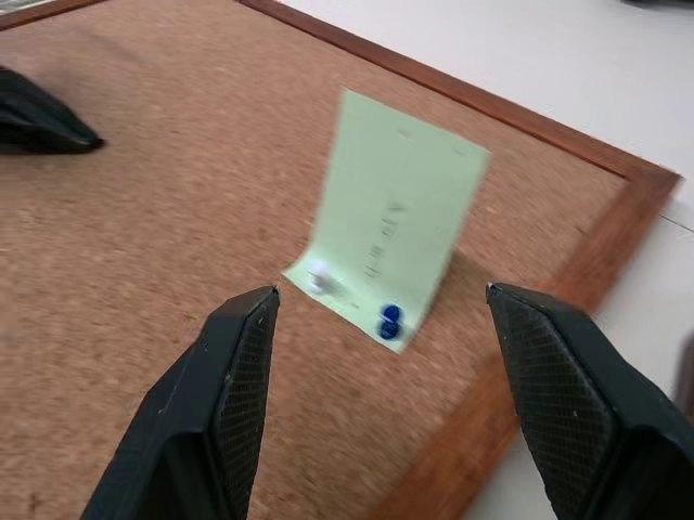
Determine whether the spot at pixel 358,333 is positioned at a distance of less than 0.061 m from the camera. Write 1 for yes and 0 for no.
0

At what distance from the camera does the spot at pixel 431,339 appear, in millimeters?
Somewhere near 144 mm.

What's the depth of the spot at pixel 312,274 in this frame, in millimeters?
Around 156 mm.

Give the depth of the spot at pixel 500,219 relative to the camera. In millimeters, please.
Around 179 mm.

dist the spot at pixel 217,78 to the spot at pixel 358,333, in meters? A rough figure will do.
About 0.18 m apart.

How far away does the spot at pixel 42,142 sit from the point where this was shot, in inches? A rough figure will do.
Looks like 8 in.

